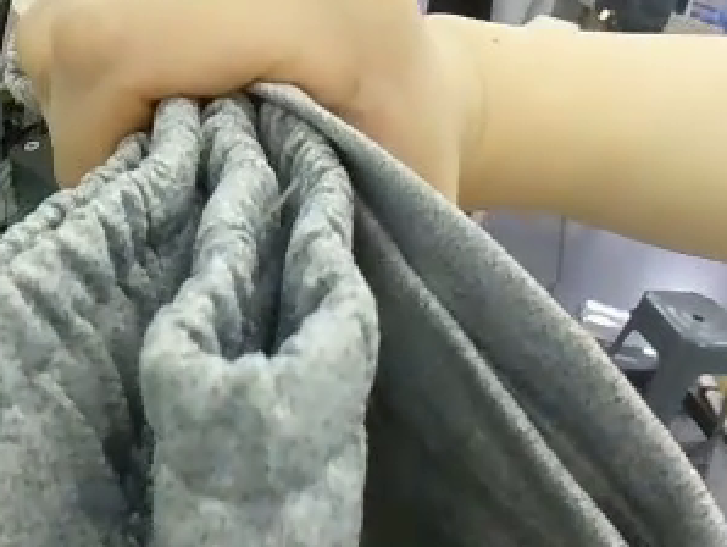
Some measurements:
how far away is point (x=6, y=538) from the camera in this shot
roughly 7.6 cm
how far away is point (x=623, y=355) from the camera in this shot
roughly 232.0 cm
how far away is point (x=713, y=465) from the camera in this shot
roughly 231.7 cm
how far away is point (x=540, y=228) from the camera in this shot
roughly 336.0 cm
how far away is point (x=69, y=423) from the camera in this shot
roughly 8.1 cm
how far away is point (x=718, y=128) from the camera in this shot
roughly 24.9 cm
